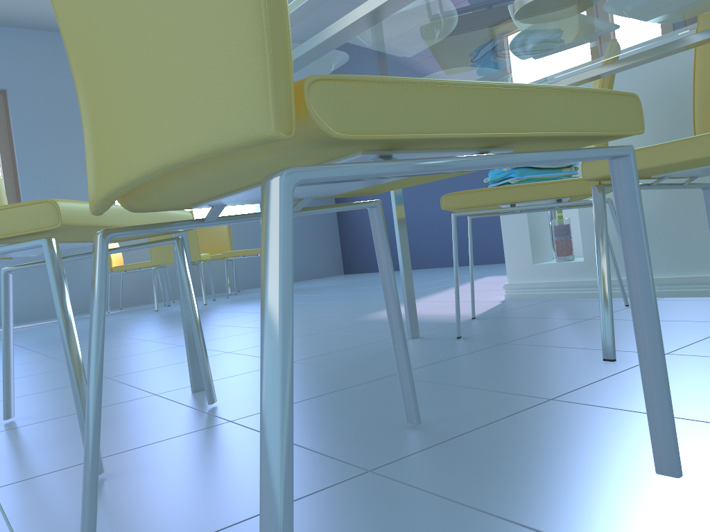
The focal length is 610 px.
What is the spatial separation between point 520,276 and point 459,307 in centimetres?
84

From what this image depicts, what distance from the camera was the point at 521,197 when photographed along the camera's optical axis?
5.05ft

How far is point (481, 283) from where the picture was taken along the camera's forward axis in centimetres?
335

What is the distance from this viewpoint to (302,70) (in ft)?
3.44

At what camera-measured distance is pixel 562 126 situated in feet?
1.66

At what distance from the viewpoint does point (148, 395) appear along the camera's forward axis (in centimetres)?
135

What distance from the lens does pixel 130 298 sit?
5.69m

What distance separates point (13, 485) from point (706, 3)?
48.9 inches

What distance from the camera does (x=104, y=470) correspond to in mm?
833

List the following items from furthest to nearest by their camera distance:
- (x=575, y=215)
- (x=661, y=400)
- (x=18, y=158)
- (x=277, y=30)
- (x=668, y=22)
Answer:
1. (x=18, y=158)
2. (x=575, y=215)
3. (x=668, y=22)
4. (x=661, y=400)
5. (x=277, y=30)

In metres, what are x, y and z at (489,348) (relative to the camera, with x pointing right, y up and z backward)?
(0.31, -0.19, -1.42)

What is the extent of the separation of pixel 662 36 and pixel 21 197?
5311 millimetres

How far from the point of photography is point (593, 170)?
1.12m

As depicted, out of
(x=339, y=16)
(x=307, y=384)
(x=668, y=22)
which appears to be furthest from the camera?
(x=307, y=384)

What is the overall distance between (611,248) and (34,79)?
17.1ft

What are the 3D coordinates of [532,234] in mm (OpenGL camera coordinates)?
(668, 119, -2317)

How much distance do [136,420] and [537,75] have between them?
1.05 m

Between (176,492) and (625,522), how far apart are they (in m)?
0.50

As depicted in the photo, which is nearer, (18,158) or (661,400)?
(661,400)

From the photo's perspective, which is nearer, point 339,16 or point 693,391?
point 339,16

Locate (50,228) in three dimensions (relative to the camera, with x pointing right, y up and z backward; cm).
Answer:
(-40, 5, -81)

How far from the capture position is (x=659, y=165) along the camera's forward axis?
3.34ft

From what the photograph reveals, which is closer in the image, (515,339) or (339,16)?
(339,16)
